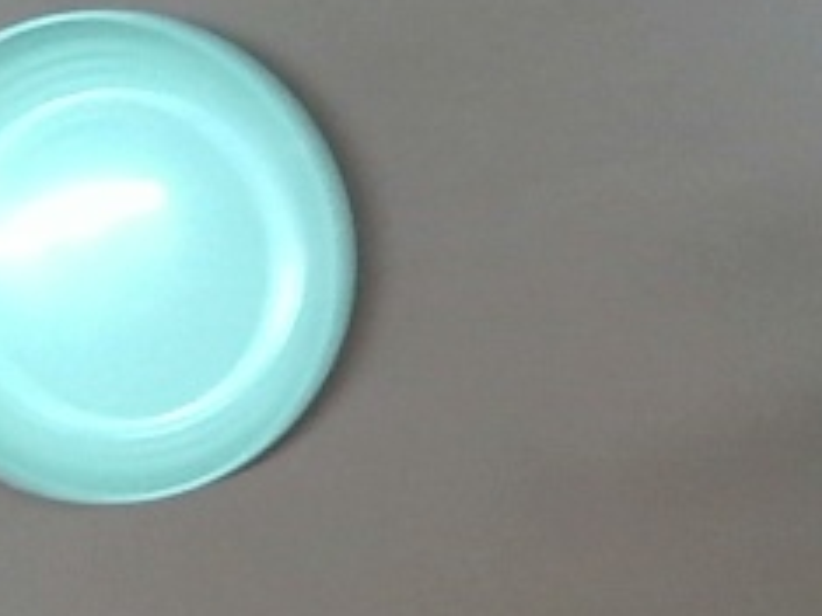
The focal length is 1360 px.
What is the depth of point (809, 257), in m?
0.569
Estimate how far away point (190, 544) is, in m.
0.601
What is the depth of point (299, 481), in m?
0.594
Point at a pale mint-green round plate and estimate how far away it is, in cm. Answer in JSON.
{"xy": [103, 215], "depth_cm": 57.1}
